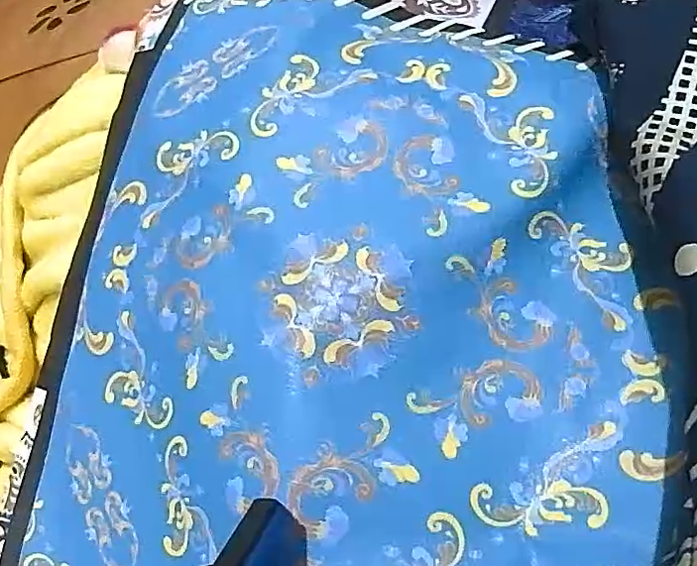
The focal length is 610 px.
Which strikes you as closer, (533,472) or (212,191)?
(533,472)

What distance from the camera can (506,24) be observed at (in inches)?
7.54

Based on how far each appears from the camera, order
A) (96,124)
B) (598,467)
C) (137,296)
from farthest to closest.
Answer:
(96,124) → (137,296) → (598,467)

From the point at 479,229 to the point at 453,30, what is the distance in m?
0.079

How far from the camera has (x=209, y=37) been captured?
0.191 metres

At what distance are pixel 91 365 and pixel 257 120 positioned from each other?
0.282 ft

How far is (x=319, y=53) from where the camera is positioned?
0.177 metres

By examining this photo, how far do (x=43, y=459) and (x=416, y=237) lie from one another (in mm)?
134

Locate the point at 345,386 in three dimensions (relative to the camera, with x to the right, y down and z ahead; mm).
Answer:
(-1, 23, 135)

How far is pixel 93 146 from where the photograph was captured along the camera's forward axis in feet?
0.673

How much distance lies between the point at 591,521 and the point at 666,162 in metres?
0.088

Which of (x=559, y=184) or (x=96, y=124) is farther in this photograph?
(x=96, y=124)

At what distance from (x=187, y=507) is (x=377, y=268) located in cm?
7.6

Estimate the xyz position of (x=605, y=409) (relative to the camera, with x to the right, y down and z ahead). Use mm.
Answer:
(59, 29, 130)

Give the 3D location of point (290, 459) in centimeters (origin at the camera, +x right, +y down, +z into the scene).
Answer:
(-1.4, 3.8, 13.1)

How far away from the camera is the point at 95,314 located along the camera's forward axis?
178mm

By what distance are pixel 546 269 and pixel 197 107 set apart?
0.114 metres

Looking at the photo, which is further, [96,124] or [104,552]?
[96,124]

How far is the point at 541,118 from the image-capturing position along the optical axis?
0.526 feet

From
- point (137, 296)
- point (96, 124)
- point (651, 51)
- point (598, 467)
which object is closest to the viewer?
point (598, 467)

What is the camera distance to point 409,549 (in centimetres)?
12.0

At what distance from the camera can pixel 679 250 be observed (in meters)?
0.121

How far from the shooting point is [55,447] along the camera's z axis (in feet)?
0.559
